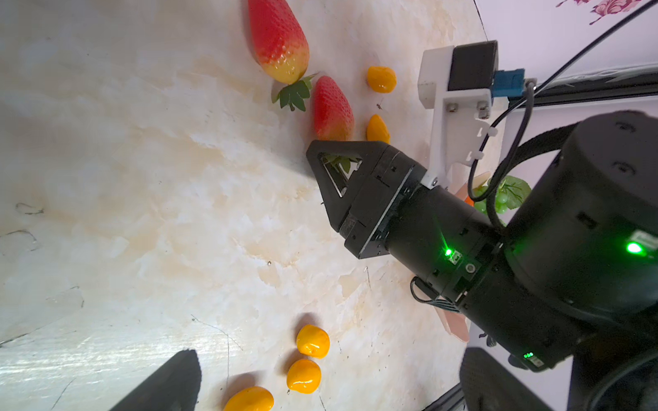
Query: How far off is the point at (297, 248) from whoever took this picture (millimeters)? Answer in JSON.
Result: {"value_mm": 250}
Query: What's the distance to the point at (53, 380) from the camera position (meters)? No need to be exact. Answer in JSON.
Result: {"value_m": 0.14}
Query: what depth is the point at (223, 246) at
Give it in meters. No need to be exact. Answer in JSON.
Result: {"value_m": 0.20}
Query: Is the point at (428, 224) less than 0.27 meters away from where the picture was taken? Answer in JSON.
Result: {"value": true}
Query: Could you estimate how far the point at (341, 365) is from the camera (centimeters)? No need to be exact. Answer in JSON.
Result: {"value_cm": 32}
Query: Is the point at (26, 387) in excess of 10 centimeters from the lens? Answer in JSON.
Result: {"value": true}
